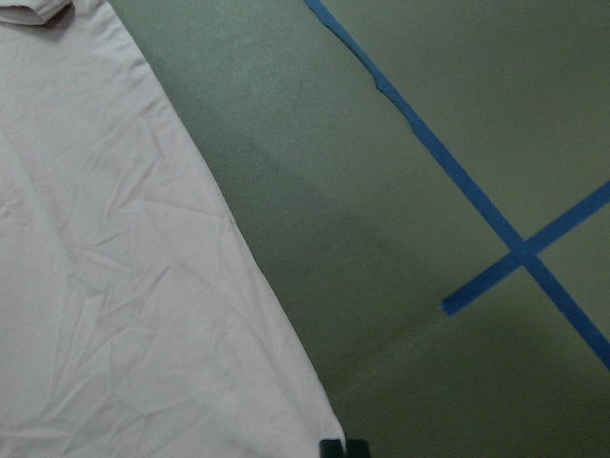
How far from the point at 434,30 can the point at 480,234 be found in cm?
14.6

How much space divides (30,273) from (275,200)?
168 mm

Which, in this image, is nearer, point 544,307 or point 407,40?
point 544,307

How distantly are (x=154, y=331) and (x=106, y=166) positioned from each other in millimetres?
118

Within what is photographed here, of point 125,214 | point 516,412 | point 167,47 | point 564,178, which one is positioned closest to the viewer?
point 516,412

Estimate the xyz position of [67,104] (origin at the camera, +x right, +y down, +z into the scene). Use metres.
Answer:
(-0.171, -0.088, 0.315)

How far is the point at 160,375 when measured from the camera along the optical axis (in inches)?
10.36

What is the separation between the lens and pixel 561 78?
0.934 feet

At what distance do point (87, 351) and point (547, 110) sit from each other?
32.6 cm

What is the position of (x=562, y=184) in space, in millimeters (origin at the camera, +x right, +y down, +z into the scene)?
(156, -26, 268)

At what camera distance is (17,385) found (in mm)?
270

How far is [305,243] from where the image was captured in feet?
0.901

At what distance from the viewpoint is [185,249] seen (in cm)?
28.0

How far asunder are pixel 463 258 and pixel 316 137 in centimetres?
12.0

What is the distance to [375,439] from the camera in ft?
0.799

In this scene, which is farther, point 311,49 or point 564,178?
point 311,49

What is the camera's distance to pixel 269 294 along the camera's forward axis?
0.866 ft

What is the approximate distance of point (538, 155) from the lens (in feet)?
0.899

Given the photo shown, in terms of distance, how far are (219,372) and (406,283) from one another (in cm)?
12.2

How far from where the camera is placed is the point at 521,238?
262 millimetres

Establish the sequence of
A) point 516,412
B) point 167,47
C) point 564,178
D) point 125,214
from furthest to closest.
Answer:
point 167,47 > point 125,214 > point 564,178 > point 516,412

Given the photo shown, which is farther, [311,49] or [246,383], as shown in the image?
[311,49]

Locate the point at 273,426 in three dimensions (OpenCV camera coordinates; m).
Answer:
(-0.018, 0.108, 0.238)
